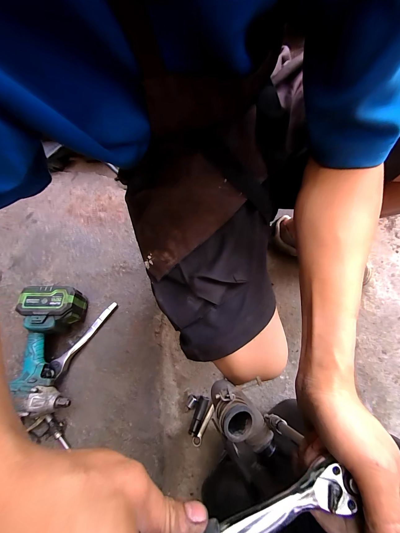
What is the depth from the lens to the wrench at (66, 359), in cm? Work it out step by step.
Edges: (118, 304), (44, 378)
Real size across the line of sight ≈ 25.4 cm
Size in pixels = √((118 − 44)² + (378 − 304)²) = 105 px
Focal length ≈ 220 px
Distance = focal length × real size / size in pixels = 220 × 25.4 / 105 = 53.2 cm
